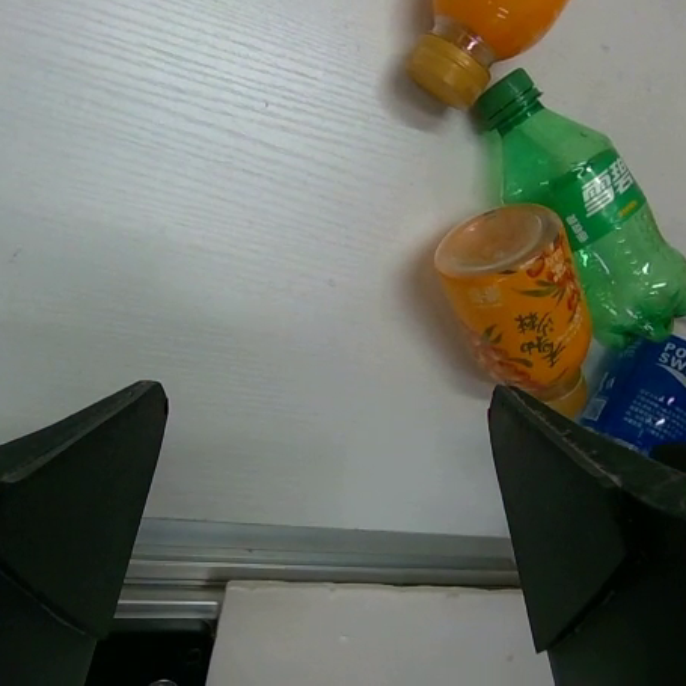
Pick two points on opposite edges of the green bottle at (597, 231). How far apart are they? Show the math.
Actual size: about 16.1 cm
Edge pixels: (497, 85), (668, 333)
Apparent size = sqrt((668 - 497)^2 + (333 - 85)^2) = 301 px
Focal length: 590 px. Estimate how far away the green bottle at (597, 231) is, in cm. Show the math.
Depth = focal length * actual size / apparent size = 590 * 16.1 / 301 = 31.6 cm
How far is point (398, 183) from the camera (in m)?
0.313
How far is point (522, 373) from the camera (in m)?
0.296
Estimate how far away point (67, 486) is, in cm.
10.1
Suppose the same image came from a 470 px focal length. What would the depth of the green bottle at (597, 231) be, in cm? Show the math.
Depth = focal length * actual size / apparent size = 470 * 16.1 / 301 = 25.1 cm
